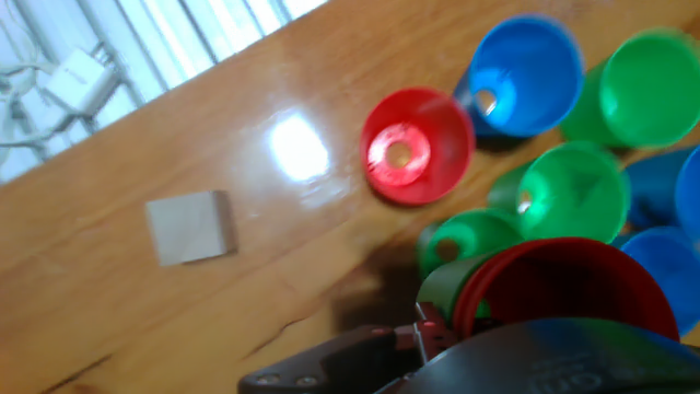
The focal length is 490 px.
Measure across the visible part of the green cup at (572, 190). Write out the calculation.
Actual span ≈ 9.9 cm
Edges: (493, 187), (629, 193)
Span in the image = √((629 − 493)² + (193 − 187)²) = 136 px
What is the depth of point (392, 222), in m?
0.423
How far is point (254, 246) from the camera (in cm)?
41.7
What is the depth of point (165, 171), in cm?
41.3
